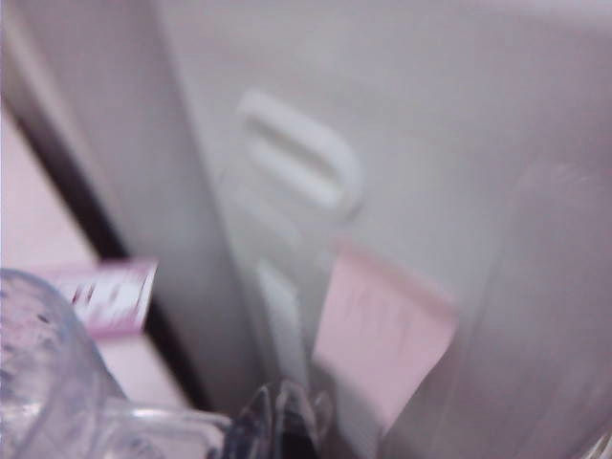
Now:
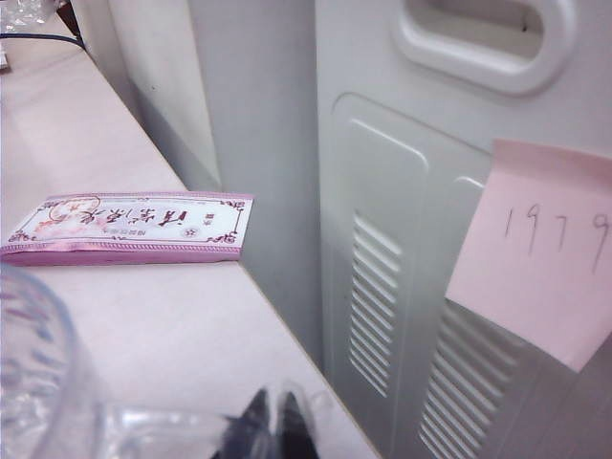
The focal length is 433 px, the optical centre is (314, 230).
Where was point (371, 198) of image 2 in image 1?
[265, 254]
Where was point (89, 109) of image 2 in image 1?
[1, 167]
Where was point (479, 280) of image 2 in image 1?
[332, 349]
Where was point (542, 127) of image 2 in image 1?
[359, 240]
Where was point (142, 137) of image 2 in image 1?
[53, 199]
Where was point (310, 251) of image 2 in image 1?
[232, 280]
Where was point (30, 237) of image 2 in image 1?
out of view
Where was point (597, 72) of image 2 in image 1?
[380, 215]
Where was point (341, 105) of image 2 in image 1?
[228, 178]
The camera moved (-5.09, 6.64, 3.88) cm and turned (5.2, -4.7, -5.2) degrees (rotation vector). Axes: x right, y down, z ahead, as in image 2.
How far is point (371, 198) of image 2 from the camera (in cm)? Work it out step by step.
Same point in image 1: (265, 254)
Lens distortion: small
With the camera's turn undone = (265, 254) rotated by (-5.2, 4.7, 5.2) degrees = (297, 290)
Disparity in y = 290 - 198 = 92 px
Pixels from centre = 290 - 230 = 60 px
Depth = (focal length * move down - pixels from centre * move ahead) / disparity = (433 * 6.64 - 60 * 3.88) / 92 = (2875.12 - 232.8) / 92 = 2642.32 / 92 = 28.7 cm
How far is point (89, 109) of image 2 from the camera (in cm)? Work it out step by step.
Same point in image 1: (1, 167)
Lens distortion: small
With the camera's turn undone = (1, 167) rotated by (-5.2, 4.7, 5.2) degrees = (60, 184)
Disparity in y = 184 - 109 = 75 px
Pixels from centre = 184 - 230 = -46 px
Depth = (focal length * move down - pixels from centre * move ahead) / disparity = (433 * 6.64 - (-46) * 3.88) / 75 = (2875.12 - (-178.48)) / 75 = 3053.6 / 75 = 40.7 cm
